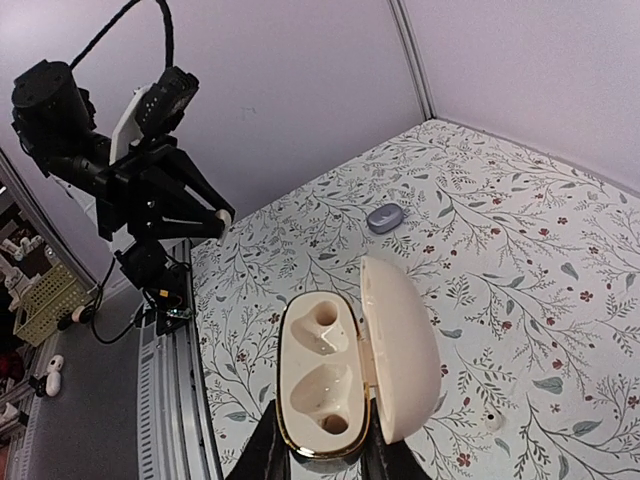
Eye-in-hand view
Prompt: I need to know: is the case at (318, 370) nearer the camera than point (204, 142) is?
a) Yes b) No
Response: a)

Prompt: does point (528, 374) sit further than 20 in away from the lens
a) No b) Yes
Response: a)

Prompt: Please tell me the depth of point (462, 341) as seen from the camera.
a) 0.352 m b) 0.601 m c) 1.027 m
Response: a)

